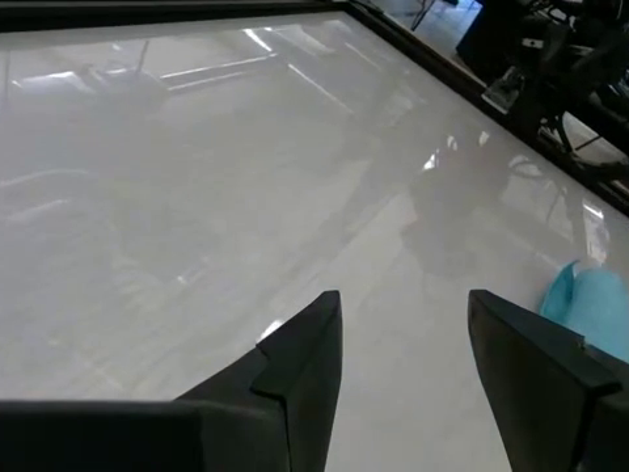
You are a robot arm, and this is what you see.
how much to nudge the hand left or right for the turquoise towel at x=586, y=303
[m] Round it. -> right by 0.18 m
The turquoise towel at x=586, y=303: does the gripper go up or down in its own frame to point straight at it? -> down
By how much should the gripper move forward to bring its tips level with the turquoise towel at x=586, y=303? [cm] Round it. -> 22 cm
